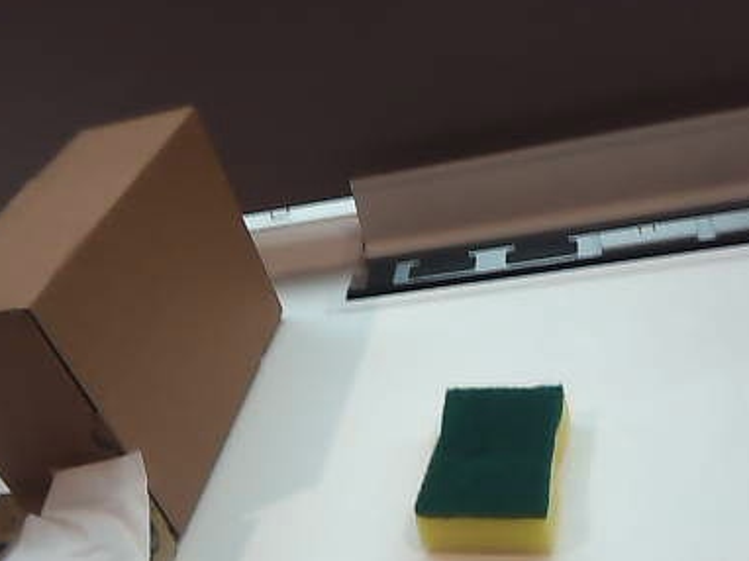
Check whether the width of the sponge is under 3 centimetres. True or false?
False

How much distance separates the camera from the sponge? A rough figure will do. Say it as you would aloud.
Forty-six centimetres

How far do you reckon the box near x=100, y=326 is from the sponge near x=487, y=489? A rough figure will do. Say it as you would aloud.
Twenty-two centimetres

